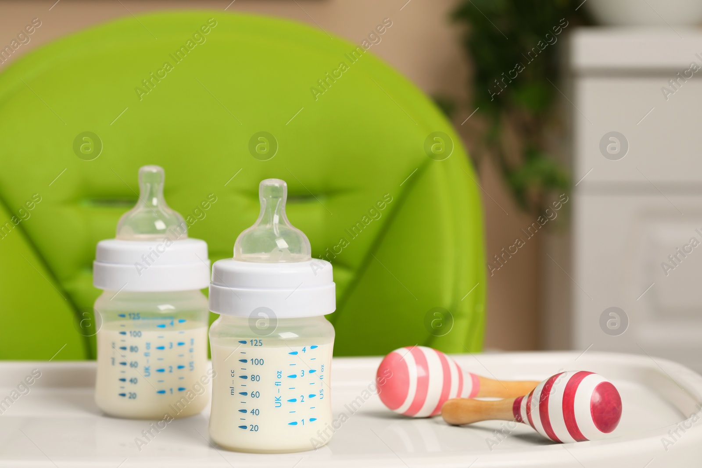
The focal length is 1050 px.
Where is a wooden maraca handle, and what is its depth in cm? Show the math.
Position in the image: (477, 410)
Endpoints: (441, 412), (530, 391)
Apparent size = √((530 − 441)² + (412 − 391)²) = 91 px
True size ≈ 5.2 cm
Depth = focal length × true size / apparent size = 1050 × 5.2 / 91 = 60.0 cm
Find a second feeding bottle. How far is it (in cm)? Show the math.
Position in the image: (272, 337)
Endpoints: (270, 452), (272, 179)
Apparent size = √((272 − 270)² + (452 − 179)²) = 273 px
True size ≈ 14.2 cm
Depth = focal length × true size / apparent size = 1050 × 14.2 / 273 = 54.6 cm
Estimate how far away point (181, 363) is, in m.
0.633
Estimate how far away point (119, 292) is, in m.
0.638
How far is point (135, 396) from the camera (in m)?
0.623
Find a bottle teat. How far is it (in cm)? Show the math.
Position in the image: (272, 231)
Endpoints: (272, 262), (273, 179)
Apparent size = √((273 − 272)² + (262 − 179)²) = 83 px
True size ≈ 4.6 cm
Depth = focal length × true size / apparent size = 1050 × 4.6 / 83 = 58.2 cm
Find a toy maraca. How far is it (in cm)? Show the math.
Position in the image: (551, 408)
Endpoints: (442, 412), (620, 405)
Apparent size = √((620 − 442)² + (412 − 405)²) = 178 px
True size ≈ 9.4 cm
Depth = focal length × true size / apparent size = 1050 × 9.4 / 178 = 55.4 cm
